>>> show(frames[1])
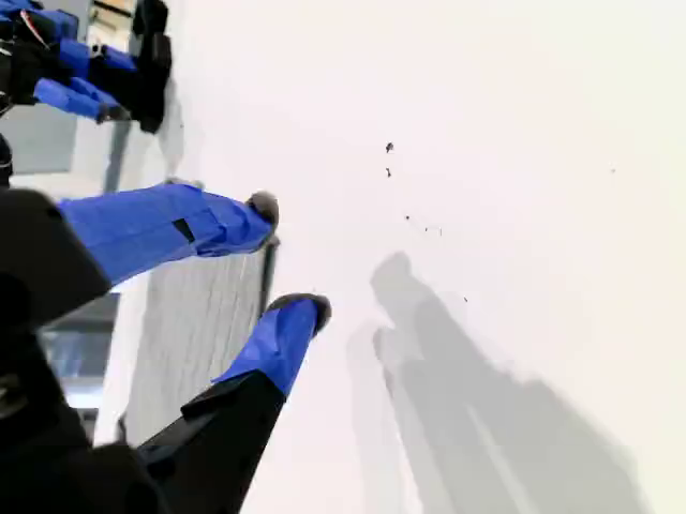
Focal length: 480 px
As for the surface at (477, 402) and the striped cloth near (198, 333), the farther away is the striped cloth near (198, 333).
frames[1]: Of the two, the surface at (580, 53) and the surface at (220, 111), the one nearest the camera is the surface at (580, 53).
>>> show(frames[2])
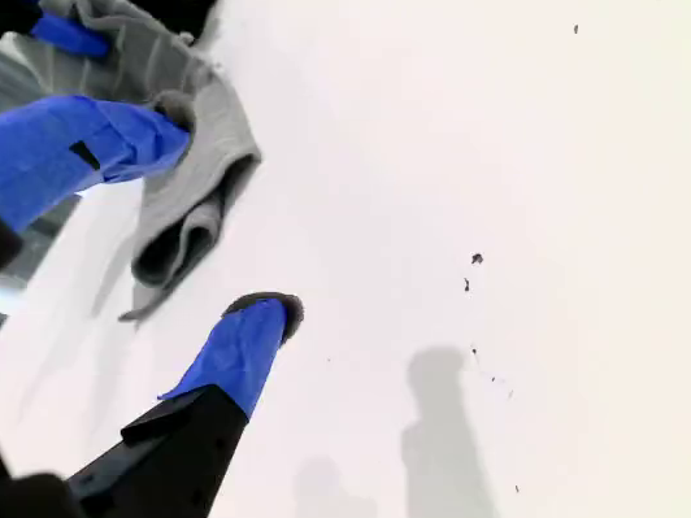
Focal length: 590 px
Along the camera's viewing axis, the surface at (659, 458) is 12.4 centimeters out.
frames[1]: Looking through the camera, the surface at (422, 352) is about 14.3 centimeters away.
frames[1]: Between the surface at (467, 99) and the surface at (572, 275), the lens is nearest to the surface at (572, 275).
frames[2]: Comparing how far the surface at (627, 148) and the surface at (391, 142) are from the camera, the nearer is the surface at (627, 148).
